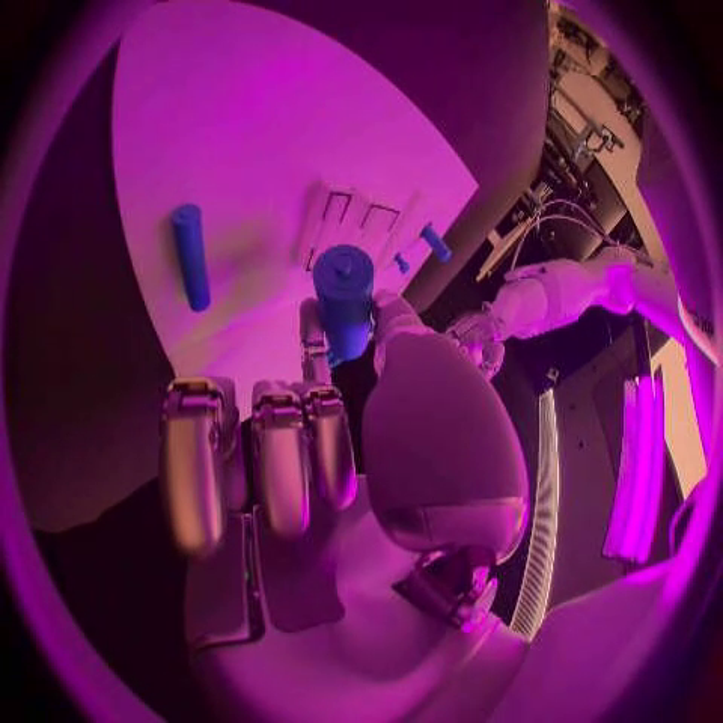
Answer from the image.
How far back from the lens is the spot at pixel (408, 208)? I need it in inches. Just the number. 7.5
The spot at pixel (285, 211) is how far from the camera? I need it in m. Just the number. 0.113
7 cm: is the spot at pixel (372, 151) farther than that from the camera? Yes
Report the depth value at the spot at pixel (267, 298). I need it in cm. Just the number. 16.3
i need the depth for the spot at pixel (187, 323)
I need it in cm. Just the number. 11.5
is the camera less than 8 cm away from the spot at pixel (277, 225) No
